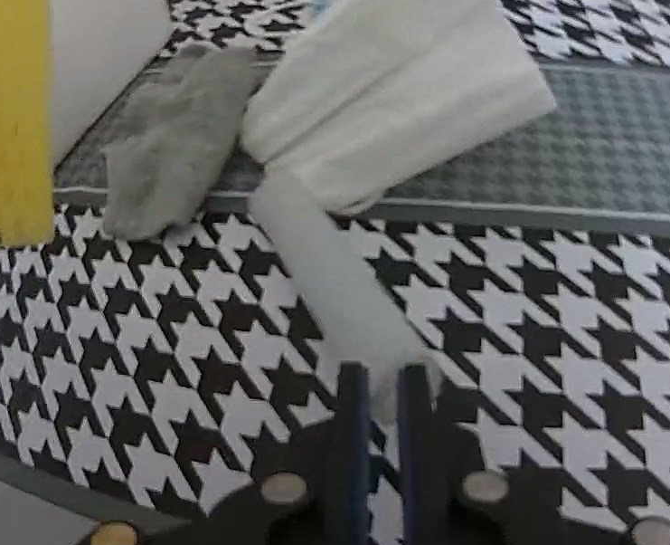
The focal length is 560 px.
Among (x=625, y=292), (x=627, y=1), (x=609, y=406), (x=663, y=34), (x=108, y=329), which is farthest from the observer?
(x=627, y=1)

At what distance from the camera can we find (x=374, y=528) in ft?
0.440

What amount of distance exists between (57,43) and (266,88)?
12.2 cm

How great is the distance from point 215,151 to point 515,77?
0.118 m

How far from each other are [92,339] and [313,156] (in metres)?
0.107

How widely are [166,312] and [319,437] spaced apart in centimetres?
11.1

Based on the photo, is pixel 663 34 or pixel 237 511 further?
pixel 663 34

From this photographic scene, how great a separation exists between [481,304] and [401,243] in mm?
37

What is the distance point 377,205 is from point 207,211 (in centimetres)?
6.9

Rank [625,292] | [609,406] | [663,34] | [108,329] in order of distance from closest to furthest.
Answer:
1. [609,406]
2. [625,292]
3. [108,329]
4. [663,34]

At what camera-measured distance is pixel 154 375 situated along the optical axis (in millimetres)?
173

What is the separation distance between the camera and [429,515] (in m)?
0.078

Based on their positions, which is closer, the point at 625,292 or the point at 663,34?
the point at 625,292

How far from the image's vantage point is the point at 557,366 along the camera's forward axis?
153 mm

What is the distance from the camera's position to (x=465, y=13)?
17.7 cm

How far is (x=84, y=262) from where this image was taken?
0.695 ft

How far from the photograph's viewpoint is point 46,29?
12.4 centimetres

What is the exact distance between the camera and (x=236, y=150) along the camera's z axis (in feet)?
0.791

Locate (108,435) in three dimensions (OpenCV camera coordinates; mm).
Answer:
(-73, 52, 161)

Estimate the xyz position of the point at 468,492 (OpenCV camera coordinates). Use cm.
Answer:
(2.0, 3.4, 7.9)

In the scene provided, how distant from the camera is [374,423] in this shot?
154 mm

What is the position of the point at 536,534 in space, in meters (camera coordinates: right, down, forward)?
(0.027, 0.037, 0.068)

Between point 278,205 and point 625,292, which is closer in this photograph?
point 625,292
